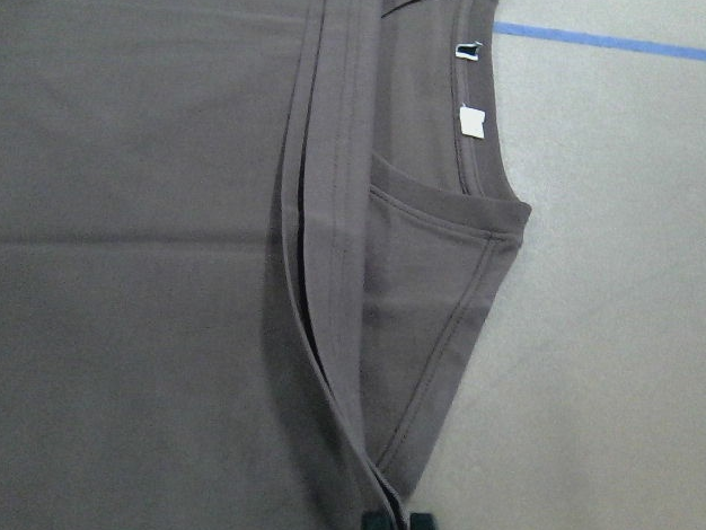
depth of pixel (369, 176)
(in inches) 10.2
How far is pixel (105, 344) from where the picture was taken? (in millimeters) 213
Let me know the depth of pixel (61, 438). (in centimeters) 19.5
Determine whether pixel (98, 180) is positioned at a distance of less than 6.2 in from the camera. No
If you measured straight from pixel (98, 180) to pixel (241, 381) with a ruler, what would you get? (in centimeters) 12.3
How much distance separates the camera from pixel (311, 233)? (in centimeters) 23.5
